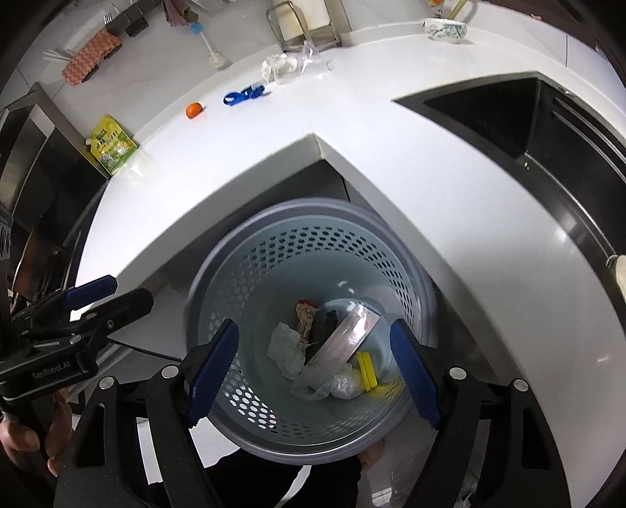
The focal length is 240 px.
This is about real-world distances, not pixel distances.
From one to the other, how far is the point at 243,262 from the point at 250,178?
11.6 centimetres

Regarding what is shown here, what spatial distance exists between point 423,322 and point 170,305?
14.43 inches

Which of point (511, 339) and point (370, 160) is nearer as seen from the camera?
point (511, 339)

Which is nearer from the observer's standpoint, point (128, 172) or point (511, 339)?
point (511, 339)

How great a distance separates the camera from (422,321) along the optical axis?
0.557ft

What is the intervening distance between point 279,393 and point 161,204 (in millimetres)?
304

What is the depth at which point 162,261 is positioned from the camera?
9.75 inches

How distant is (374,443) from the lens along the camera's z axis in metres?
0.144

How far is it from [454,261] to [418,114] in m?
0.159

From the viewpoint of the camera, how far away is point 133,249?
0.232 meters

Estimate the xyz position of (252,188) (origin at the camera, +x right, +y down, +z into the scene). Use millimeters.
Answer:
(-64, -81, 236)

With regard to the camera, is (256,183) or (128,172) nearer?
(256,183)

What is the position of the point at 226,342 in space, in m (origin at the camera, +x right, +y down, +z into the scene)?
(-0.039, 0.034, 0.098)

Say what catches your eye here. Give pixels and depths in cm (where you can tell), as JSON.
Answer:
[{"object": "clear wrapper", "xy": [344, 335]}, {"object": "patterned bowl", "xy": [446, 29]}, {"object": "crumpled tissue", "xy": [287, 345], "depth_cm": 37.6}, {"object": "black sink", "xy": [527, 113]}]

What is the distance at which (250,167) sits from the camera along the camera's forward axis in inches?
8.50

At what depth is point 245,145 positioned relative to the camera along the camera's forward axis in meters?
0.243

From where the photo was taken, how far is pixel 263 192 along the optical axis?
0.247m

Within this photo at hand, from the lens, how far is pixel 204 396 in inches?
2.87
